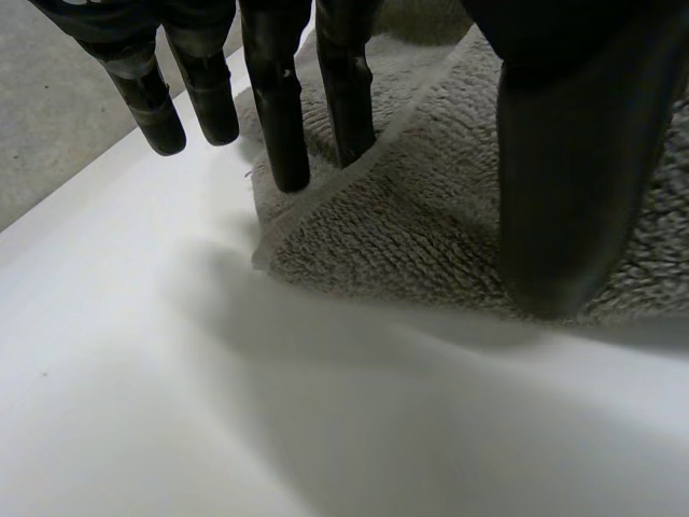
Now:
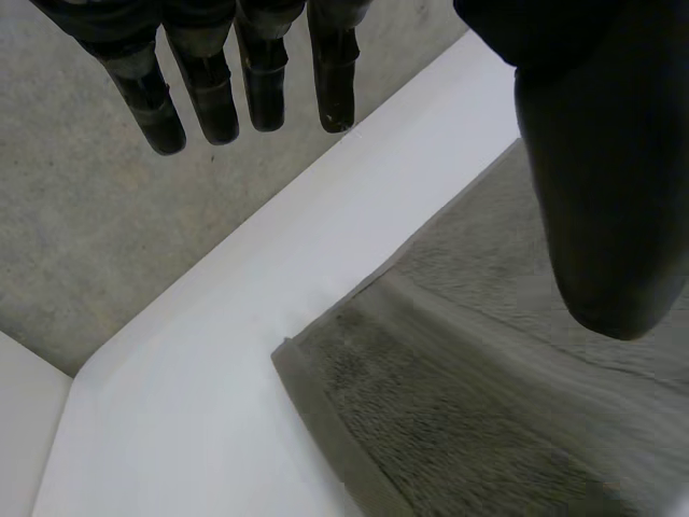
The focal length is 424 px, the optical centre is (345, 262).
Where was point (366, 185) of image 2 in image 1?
[144, 184]
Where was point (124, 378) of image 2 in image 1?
out of view
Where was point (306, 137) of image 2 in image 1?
[85, 123]
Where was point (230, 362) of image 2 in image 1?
out of view
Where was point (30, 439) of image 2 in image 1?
out of view
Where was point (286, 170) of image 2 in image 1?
[59, 166]
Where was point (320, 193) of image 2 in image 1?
[92, 195]
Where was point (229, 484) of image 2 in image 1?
out of view
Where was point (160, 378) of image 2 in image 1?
out of view
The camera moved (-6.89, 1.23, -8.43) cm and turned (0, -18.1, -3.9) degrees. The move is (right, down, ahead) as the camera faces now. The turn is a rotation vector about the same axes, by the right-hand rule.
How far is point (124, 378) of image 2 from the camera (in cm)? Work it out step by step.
In image 1: out of view, so can't triangulate
Depth ≈ 47.5 cm
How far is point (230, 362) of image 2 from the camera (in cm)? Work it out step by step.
In image 1: out of view, so can't triangulate
Depth ≈ 36.1 cm
